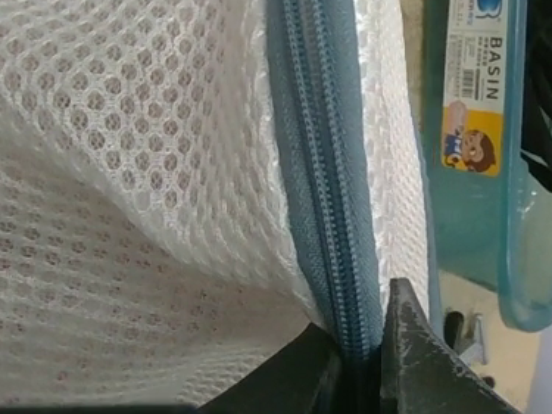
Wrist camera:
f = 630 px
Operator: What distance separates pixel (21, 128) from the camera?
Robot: 127 millimeters
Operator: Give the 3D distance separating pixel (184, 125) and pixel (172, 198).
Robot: 13 millimeters
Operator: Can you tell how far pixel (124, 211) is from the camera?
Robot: 123 millimeters
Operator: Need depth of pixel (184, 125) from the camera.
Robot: 118 millimeters
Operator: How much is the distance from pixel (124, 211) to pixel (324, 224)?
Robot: 39 millimeters
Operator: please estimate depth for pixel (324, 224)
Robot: 105 millimeters
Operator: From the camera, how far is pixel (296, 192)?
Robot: 106 millimeters
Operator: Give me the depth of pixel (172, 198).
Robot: 120 millimeters
